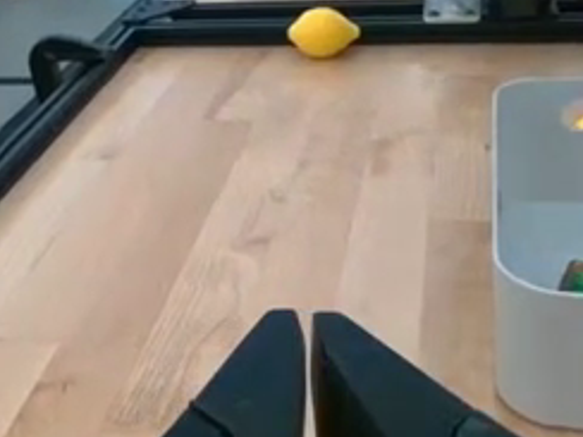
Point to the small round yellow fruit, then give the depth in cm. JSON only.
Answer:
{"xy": [323, 29], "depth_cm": 70.8}

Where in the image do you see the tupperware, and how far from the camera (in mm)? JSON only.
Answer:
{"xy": [557, 354], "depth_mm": 326}

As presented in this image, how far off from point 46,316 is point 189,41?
41.5 centimetres

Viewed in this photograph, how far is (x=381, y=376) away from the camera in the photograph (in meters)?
0.09

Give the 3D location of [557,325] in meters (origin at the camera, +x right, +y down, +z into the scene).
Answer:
(0.106, 0.043, 0.316)

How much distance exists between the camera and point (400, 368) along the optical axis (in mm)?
86

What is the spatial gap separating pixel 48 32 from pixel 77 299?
3517 mm

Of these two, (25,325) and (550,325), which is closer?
(550,325)

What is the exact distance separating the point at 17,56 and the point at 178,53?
2.95 meters

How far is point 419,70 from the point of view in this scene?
0.68 m

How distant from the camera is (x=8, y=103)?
9.846 ft

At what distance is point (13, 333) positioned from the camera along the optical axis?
430 mm

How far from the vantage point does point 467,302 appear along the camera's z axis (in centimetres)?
42.6

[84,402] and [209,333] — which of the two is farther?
[209,333]

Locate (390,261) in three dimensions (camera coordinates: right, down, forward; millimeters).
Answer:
(57, 25, 461)

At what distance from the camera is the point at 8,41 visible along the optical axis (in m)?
3.59

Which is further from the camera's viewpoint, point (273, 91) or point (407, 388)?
point (273, 91)

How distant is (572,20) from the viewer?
696 mm

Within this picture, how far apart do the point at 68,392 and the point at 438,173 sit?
0.29m
